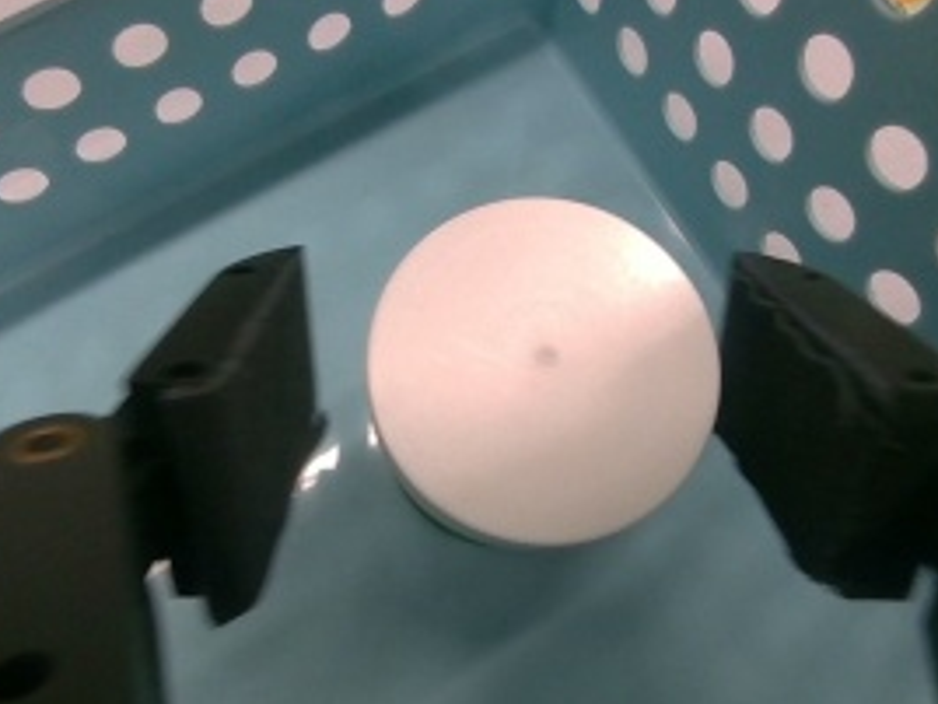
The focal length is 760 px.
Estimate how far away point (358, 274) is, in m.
0.146
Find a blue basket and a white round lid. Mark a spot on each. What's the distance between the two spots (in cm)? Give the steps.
Blue basket: pixel (75, 152), depth ~ 12.7 cm
White round lid: pixel (540, 390), depth ~ 8.5 cm
Difference in the image plane ~ 8.4 cm
Depth difference = 12.7 - 8.5 = 4.2 cm
Straight-line distance = sqrt(difference in the image plane**2 + depth difference**2) = sqrt(8.4**2 + 4.2**2) = 9.4 cm
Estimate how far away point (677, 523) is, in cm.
13.6
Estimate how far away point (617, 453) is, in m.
0.084
